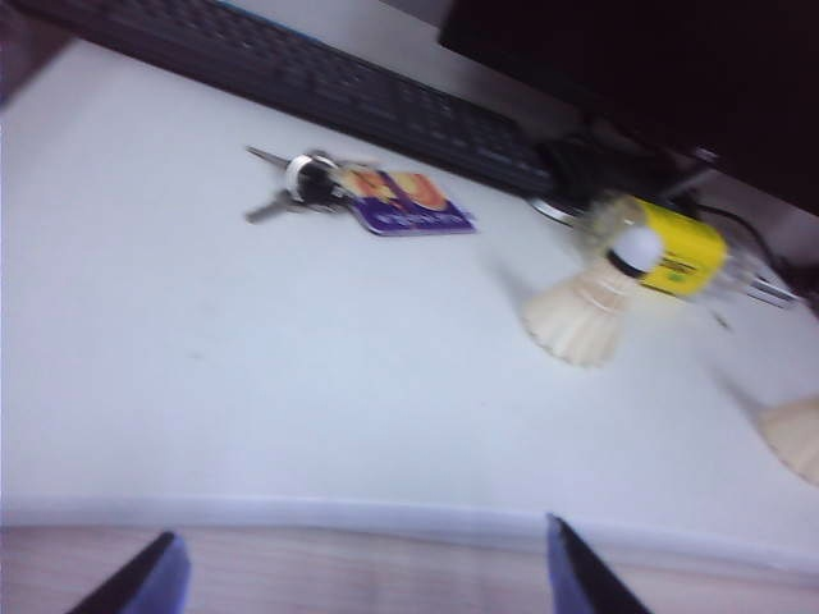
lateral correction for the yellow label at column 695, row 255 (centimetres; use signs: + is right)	+23
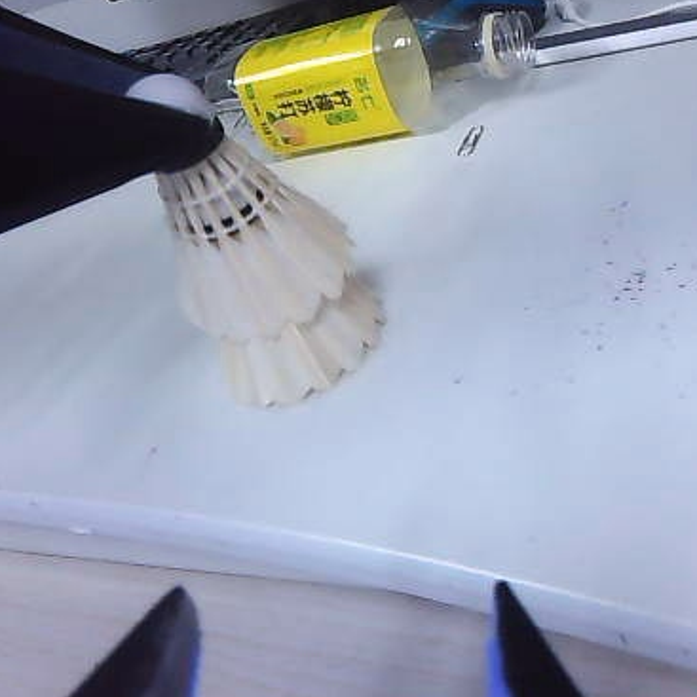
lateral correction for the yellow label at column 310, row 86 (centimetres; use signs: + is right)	-6
